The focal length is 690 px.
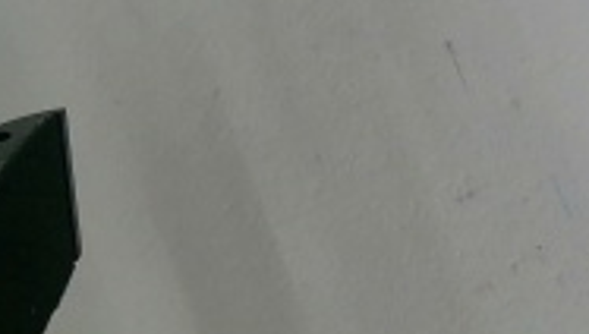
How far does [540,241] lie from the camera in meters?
0.21

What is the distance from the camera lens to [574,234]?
213 mm

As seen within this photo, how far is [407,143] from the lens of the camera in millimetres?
203

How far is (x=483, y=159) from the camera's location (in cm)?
20.7

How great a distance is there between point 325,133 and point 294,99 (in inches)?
0.53

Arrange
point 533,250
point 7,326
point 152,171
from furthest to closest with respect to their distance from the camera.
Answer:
point 533,250 → point 152,171 → point 7,326

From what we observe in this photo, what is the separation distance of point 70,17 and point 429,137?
0.11 metres

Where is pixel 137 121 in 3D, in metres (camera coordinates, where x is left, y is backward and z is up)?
(0.044, -0.190, 0.013)

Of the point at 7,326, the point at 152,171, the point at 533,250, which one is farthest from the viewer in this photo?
the point at 533,250

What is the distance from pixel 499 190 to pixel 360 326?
0.189 ft

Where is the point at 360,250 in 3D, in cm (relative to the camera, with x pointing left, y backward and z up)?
(-1.9, -20.1, -2.4)

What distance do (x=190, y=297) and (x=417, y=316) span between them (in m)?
0.07

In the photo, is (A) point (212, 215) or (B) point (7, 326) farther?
(A) point (212, 215)

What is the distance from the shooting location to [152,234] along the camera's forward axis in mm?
191

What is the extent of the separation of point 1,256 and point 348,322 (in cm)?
13.7

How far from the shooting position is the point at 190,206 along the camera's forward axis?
0.19 m

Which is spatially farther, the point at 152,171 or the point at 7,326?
the point at 152,171

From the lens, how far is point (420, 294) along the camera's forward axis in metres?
0.20

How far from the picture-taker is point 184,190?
192 mm

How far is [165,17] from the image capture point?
19.0 cm

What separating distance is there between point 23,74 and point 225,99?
0.06 m

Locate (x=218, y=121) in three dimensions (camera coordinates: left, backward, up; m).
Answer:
(0.022, -0.193, 0.013)

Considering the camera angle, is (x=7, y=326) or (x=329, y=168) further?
(x=329, y=168)
